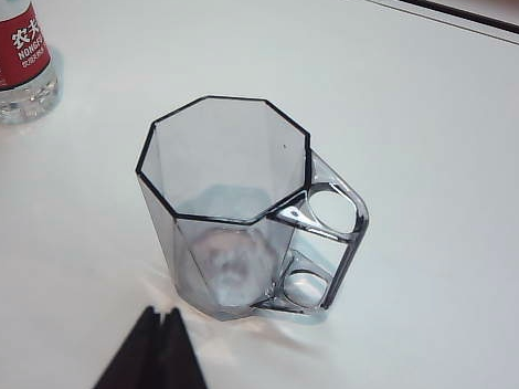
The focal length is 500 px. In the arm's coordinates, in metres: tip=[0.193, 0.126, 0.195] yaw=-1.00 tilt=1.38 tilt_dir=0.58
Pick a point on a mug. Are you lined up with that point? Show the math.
Mug: at (233, 203)
Where the gripper would land if it went straight down: below the image
Offset right in the image ≈ 0.017 m
Offset up in the image ≈ 0.146 m
Image right, in the arm's axes = (cos(yaw), sin(yaw)) = (cos(-1.00), sin(-1.00)) = (0.540, -0.841)
Image up, in the arm's axes = (-sin(yaw), cos(yaw)) = (0.841, 0.540)
Move = offset right * image right + offset up * image up = 0.017 * (0.540, -0.841) + 0.146 * (0.841, 0.540) = (0.132, 0.065) m
Target = tip + move = (0.193, 0.126) + (0.132, 0.065) = (0.325, 0.191) m
Length of the move = sqrt(0.132^2 + 0.065^2) = 0.147 m
Lined up (within 0.02 m)? 0.147 >= 0.02, so no
